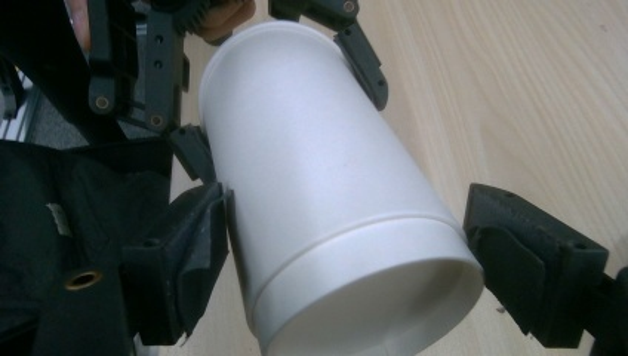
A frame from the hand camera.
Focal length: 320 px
Operator: Guess how far point (362, 310) is from the lens. Reply in plain English.
Robot: Estimated at 7 centimetres.
Operator: Point (243, 229) is how far from point (212, 147)? Reply in plain English.
Robot: Just about 5 centimetres.
Operator: Which of point (243, 229) and point (234, 71) is the camera farther from? Reply in plain English.
Robot: I think point (234, 71).
Operator: Okay, point (393, 226) versus point (212, 147): which one's closer to the camera? Reply in plain English.
Robot: Point (393, 226) is closer to the camera.
Operator: How far is point (560, 313) from where the picture was taken? Reply in plain English.
Robot: It's roughly 7 centimetres from the lens.
Operator: the depth at point (65, 83)? Reply in plain English.
Robot: I'd estimate 36 centimetres.
